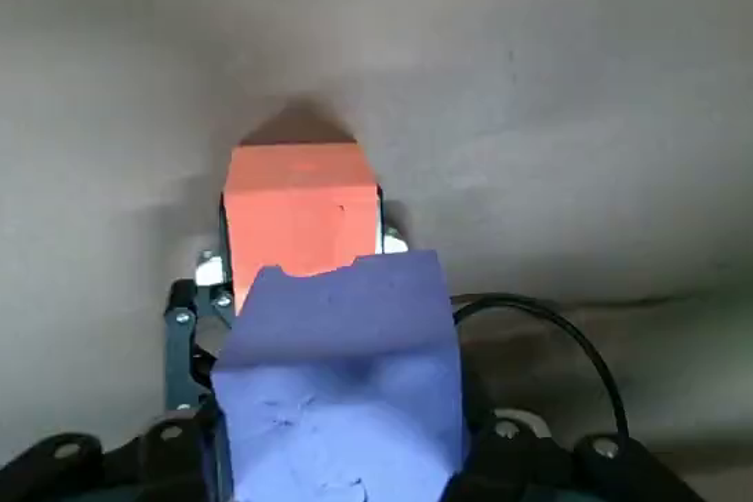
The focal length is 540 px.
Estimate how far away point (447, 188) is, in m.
0.29
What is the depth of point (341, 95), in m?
0.27
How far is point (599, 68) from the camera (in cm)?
28.1
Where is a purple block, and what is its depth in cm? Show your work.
Position in the image: (338, 389)
Edge pixels: (218, 398), (460, 378)
Size in the image = sqrt((460 - 218)^2 + (398 - 378)^2) = 243 px
Actual size ≈ 5.4 cm
Distance = focal length * actual size / size in the image = 540 * 5.4 / 243 = 12.0 cm
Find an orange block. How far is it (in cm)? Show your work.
Position in the image: (301, 203)
Edge pixels: (228, 230), (377, 213)
Size in the image = sqrt((377 - 228)^2 + (230 - 213)^2) = 150 px
Actual size ≈ 5.7 cm
Distance = focal length * actual size / size in the image = 540 * 5.7 / 150 = 20.5 cm
